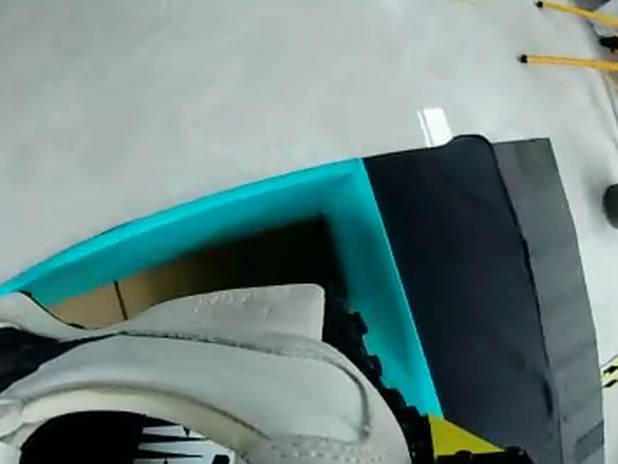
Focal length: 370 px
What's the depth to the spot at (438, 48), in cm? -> 128.4
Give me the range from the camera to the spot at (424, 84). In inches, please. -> 49.2
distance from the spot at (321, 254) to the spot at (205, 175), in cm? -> 87.4
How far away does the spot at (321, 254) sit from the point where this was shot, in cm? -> 33.8
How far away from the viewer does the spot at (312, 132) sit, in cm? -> 117.6
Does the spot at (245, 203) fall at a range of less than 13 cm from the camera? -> no
